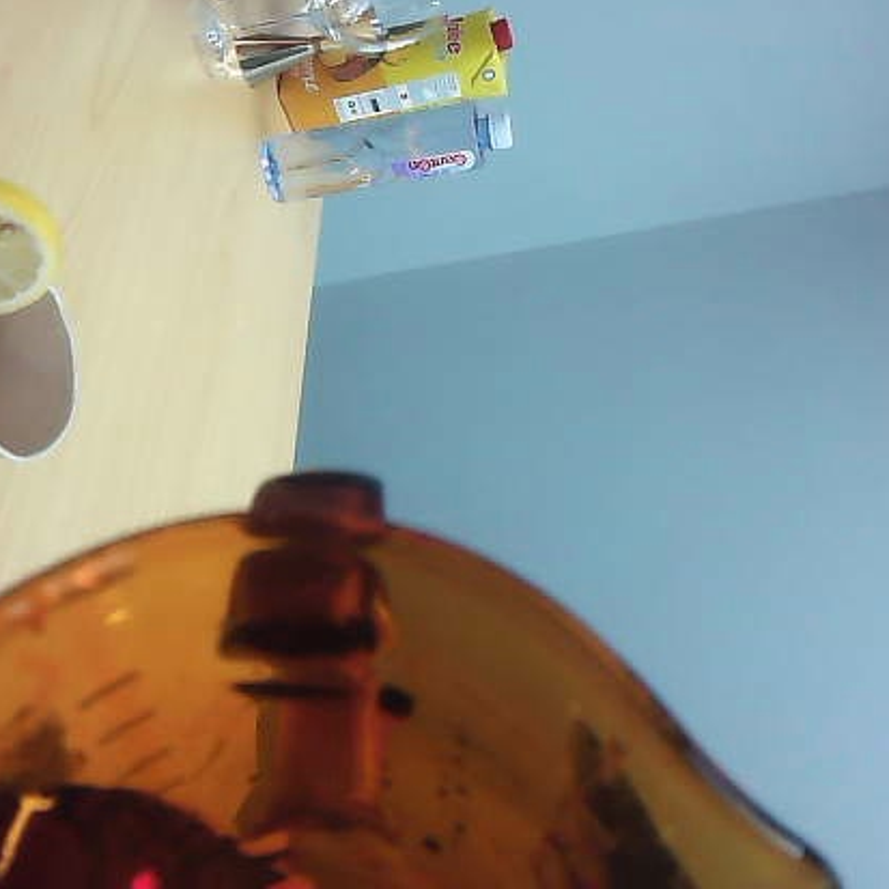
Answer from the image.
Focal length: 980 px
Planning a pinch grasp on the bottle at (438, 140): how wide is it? 62 mm
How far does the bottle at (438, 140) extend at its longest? 240 mm
